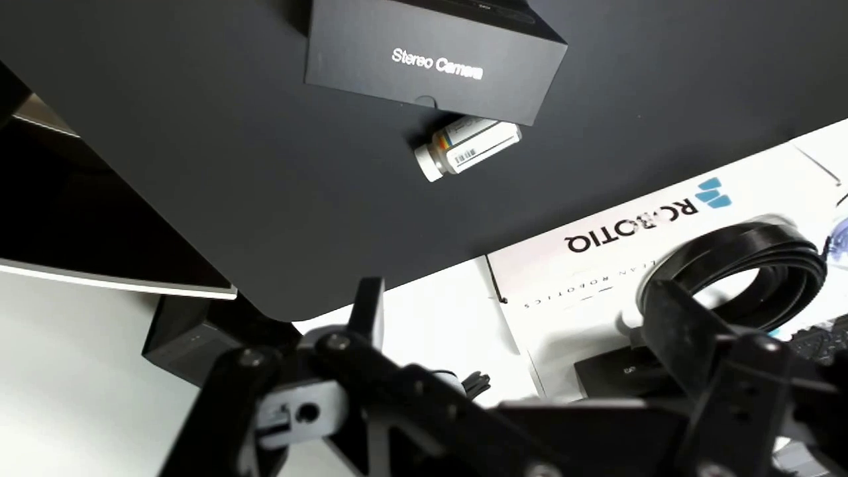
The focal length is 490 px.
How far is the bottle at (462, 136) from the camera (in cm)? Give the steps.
Real size ≈ 4.8 cm
Opposite edges: (455, 122), (477, 162)
Apparent size = √((477 - 455)² + (162 - 122)²) = 46 px
Distance = focal length · real size / apparent size = 490 · 4.8 / 46 = 51.1 cm
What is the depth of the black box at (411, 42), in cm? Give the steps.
Real size ≈ 20.2 cm
Opposite edges: (310, 25), (558, 68)
Apparent size = √((558 - 310)² + (68 - 25)²) = 252 px
Distance = focal length · real size / apparent size = 490 · 20.2 / 252 = 39.3 cm
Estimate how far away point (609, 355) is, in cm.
74.3
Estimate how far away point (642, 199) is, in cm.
65.7
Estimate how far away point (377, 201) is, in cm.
59.4
